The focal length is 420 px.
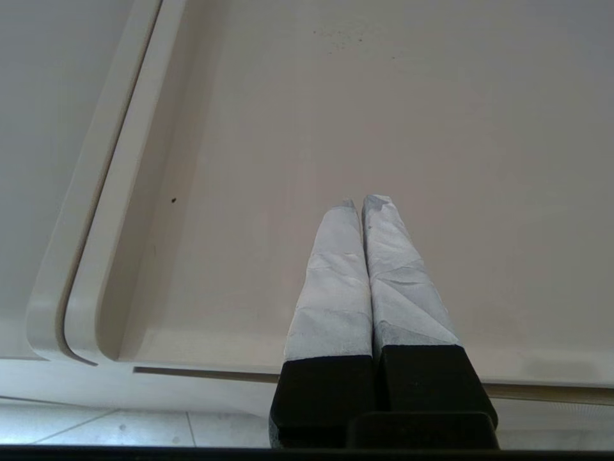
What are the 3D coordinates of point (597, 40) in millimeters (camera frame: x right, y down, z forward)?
(241, -158, 333)

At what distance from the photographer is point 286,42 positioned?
1.147ft

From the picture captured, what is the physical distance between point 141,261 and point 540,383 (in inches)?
9.92

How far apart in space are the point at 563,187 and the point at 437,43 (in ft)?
0.508

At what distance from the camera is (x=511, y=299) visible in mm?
251

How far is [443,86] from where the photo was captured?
1.060 ft

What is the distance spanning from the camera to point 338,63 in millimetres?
338

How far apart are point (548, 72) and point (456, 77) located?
7.4 centimetres

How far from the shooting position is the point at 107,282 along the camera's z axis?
0.240m

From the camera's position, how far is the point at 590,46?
33.1cm

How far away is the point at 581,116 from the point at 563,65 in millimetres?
51

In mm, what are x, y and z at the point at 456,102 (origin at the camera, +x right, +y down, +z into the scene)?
(115, -98, 316)

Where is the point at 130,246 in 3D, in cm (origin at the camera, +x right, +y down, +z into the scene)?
(-11.0, 1.0, 26.2)

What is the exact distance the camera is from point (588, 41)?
0.333 m

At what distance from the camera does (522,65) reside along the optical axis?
1.072 ft

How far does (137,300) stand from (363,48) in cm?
26.0

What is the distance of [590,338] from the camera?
0.777 feet

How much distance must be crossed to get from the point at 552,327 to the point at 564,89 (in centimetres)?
19.1
